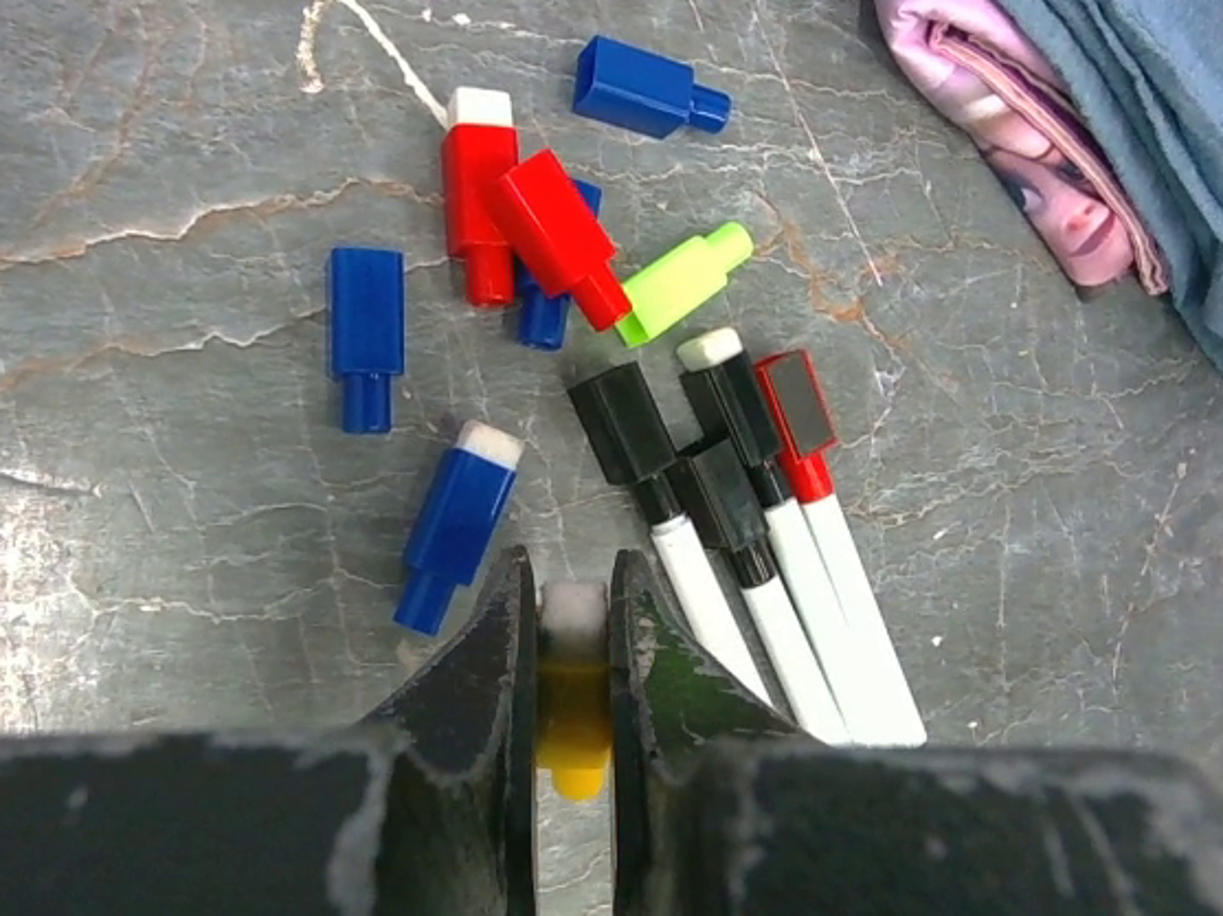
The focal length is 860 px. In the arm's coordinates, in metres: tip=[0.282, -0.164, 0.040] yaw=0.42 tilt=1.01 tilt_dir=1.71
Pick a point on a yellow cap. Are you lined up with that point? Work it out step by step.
Yellow cap: at (576, 730)
Going straight down, the gripper lands at: (524, 564)
Error right in the image ≈ -0.016 m (measured parallel to the ground, though from here the point appears right of the landing spot)
Error up in the image ≈ -0.018 m
Image right, in the arm's axes = (cos(yaw), sin(yaw)) = (cos(0.42), sin(0.42)) = (0.913, 0.408)
Image up, in the arm's axes = (-sin(yaw), cos(yaw)) = (-0.408, 0.913)
Move = error right * image right + error up * image up = -0.016 * (0.913, 0.408) + (-0.018) * (-0.408, 0.913) = (-0.007, -0.023) m
Target = tip + move = (0.282, -0.164) + (-0.007, -0.023) = (0.275, -0.187) m
Length of the move = sqrt((-0.007)^2 + (-0.023)^2) = 0.024 m
Lined up (within 0.02 m)? 0.024 >= 0.02, so no
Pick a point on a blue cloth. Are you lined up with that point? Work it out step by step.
Blue cloth: at (1151, 66)
Going straight down, the gripper lands at: (524, 564)
Error right in the image ≈ 0.142 m
Error up in the image ≈ 0.115 m
Image right, in the arm's axes = (cos(yaw), sin(yaw)) = (cos(0.42), sin(0.42)) = (0.913, 0.408)
Image up, in the arm's axes = (-sin(yaw), cos(yaw)) = (-0.408, 0.913)
Move = error right * image right + error up * image up = 0.142 * (0.913, 0.408) + 0.115 * (-0.408, 0.913) = (0.083, 0.163) m
Target = tip + move = (0.282, -0.164) + (0.083, 0.163) = (0.365, -0.001) m
Length of the move = sqrt(0.083^2 + 0.163^2) = 0.183 m
Lined up (within 0.02 m)? 0.183 >= 0.02, so no
